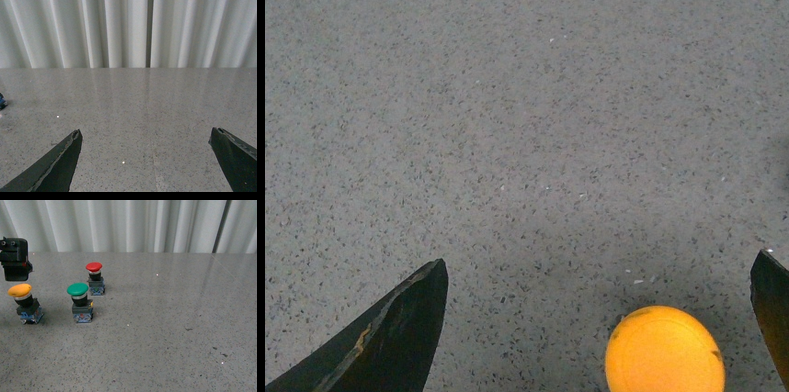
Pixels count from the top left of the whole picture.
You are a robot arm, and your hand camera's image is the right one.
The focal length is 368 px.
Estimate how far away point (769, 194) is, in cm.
22.2
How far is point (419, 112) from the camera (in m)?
0.268
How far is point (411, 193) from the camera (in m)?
0.235
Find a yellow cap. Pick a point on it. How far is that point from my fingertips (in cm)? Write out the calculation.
Where the fingertips would meet: at (595, 257), depth: about 10.2 cm
Yellow cap: at (665, 357), depth: about 11.6 cm
Ahead = object depth - fingertip depth = 11.6 - 10.2 = 1.4 cm
Right of the fingertips: about 2.4 cm
Down from the fingertips: about 3.5 cm
Total distance = sqrt(ahead^2 + right^2 + down^2) = sqrt(1.4^2 + 2.4^2 + 3.5^2) = 4.5 cm
